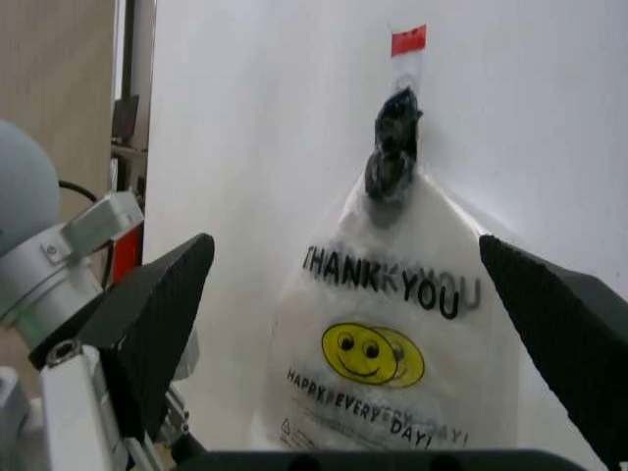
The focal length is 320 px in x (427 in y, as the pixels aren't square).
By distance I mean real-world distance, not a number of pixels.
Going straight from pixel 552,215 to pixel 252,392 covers 54.0 cm.
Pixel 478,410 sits 36.7 cm from the camera.
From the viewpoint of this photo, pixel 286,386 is 49.4 cm away.
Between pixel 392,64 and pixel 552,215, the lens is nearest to pixel 552,215.
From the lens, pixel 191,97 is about 80.5 cm away.
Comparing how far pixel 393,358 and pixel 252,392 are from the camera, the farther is pixel 252,392.
